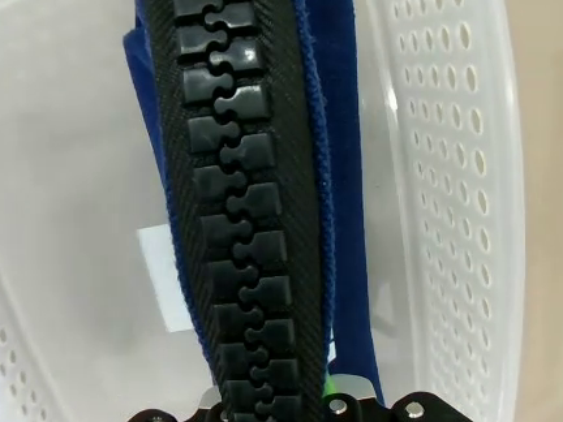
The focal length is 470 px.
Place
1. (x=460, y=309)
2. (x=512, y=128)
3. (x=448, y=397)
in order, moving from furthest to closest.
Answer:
(x=448, y=397)
(x=460, y=309)
(x=512, y=128)

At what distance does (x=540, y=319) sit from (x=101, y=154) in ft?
0.747

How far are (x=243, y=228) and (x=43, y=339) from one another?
180 mm

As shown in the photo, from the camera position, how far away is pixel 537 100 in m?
0.186

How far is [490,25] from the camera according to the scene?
4.10 inches

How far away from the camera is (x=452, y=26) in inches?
4.71

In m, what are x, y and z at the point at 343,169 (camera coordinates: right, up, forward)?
(0.019, 0.012, 0.142)

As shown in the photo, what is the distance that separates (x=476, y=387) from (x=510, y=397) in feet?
0.071

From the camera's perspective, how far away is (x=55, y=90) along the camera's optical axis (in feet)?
0.555

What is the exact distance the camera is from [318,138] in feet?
0.236

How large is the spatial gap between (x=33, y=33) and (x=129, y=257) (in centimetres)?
10.2

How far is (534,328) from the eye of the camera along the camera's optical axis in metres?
0.222

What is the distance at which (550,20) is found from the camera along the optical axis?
0.175 metres

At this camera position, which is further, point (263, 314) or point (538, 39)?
point (538, 39)

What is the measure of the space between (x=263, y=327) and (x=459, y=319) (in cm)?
11.7

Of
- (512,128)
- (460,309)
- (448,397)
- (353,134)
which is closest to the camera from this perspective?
(512,128)

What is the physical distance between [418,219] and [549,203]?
0.075 meters

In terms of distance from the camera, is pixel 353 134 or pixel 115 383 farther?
pixel 115 383

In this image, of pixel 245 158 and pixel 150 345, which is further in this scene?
pixel 150 345

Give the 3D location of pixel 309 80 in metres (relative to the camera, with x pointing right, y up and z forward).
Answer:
(0.004, 0.020, 0.070)

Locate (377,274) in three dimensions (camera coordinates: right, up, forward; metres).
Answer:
(0.041, -0.027, 0.200)

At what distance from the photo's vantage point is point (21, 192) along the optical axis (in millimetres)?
180

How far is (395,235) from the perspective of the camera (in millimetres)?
195
